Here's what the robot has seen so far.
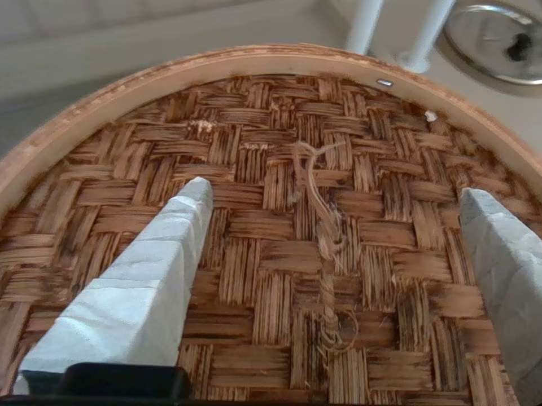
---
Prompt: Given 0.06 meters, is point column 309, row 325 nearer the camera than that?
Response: No

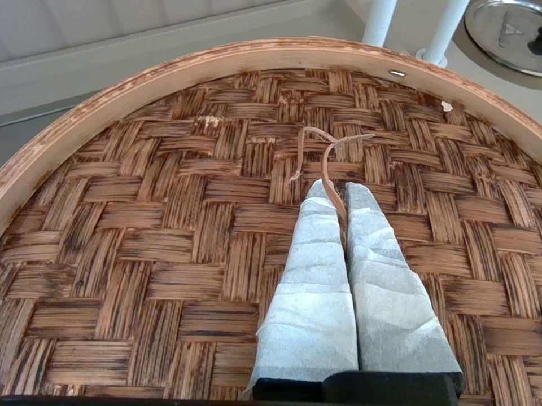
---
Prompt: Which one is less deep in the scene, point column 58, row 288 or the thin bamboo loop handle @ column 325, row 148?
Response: Point column 58, row 288

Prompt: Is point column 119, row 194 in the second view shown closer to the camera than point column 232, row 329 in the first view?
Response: No

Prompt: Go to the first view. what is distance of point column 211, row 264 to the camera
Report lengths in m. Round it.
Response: 0.15 meters

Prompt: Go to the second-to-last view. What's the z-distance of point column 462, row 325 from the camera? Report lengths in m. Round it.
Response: 0.14 meters

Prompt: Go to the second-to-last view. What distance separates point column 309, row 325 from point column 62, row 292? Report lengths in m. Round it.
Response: 0.09 meters

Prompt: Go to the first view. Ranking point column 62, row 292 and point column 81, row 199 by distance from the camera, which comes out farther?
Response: Point column 81, row 199

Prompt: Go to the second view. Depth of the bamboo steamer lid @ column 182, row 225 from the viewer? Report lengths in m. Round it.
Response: 0.16 meters

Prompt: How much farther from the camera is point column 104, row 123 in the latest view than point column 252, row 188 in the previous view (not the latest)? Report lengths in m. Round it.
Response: 0.03 meters

